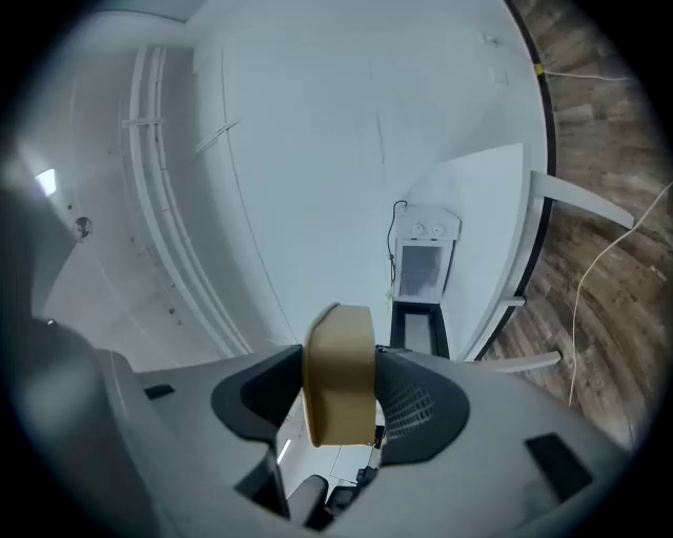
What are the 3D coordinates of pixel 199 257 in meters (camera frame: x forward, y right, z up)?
(1.489, -1.582, 0.106)

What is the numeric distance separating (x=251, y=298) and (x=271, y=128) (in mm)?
2008

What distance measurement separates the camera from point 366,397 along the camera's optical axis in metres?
0.096

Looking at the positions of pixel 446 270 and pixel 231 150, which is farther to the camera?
pixel 231 150

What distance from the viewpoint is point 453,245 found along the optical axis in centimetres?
66.8

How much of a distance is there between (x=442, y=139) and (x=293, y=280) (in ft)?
5.178

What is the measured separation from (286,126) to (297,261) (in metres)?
1.051

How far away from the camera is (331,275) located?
4.423 ft

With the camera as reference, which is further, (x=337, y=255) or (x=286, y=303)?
(x=286, y=303)

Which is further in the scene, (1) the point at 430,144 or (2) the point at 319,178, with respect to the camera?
(2) the point at 319,178

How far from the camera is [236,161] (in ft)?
3.516

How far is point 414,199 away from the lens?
0.837 metres

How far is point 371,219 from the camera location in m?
0.991

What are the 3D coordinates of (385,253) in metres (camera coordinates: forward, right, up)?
(1.085, 0.340, 0.094)

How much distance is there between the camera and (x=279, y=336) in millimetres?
2393

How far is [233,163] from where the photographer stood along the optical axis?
1.088 m

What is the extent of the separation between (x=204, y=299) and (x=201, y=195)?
1223 millimetres
